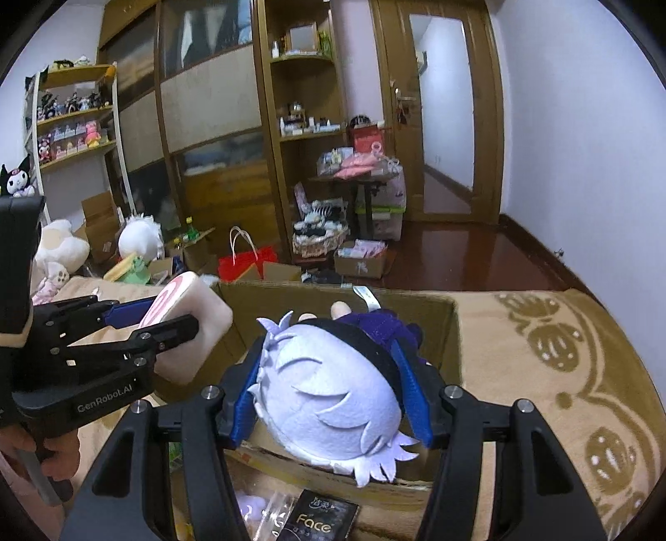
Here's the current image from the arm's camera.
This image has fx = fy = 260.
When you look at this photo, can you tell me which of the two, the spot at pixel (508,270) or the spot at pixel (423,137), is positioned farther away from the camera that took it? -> The spot at pixel (423,137) is the more distant one.
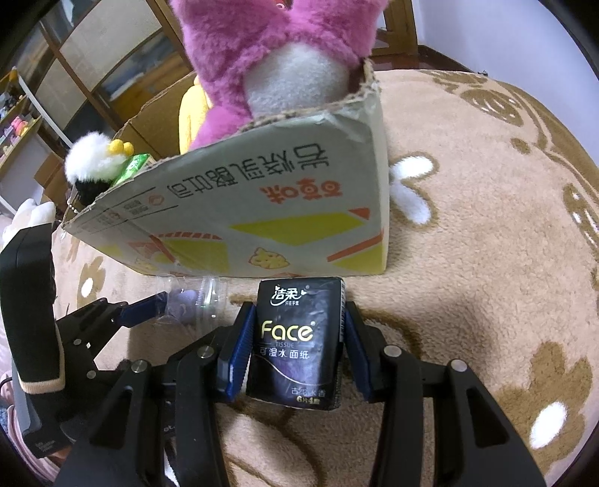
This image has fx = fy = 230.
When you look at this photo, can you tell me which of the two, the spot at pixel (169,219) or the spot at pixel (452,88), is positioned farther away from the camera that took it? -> The spot at pixel (452,88) is the more distant one.
